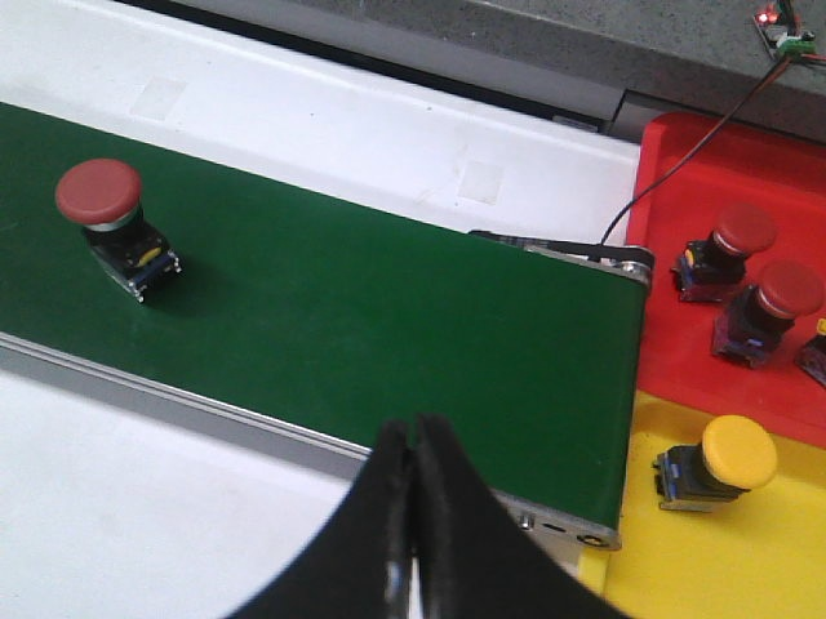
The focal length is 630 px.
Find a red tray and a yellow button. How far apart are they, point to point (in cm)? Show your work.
Red tray: at (776, 173), depth ≈ 51.3 cm
Yellow button: at (738, 450), depth ≈ 32.2 cm
Gap across the image ≈ 21.7 cm
Depth gap = 51.3 − 32.2 = 19.1 cm
Straight-line distance = √(gap across the image² + depth gap²) = √(21.7² + 19.1²) = 28.9 cm
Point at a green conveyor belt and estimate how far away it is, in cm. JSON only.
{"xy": [333, 316], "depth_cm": 35.4}
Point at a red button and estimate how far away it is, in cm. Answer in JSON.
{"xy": [98, 192], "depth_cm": 30.0}
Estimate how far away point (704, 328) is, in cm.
44.3
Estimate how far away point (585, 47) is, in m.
0.474
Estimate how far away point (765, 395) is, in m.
0.418
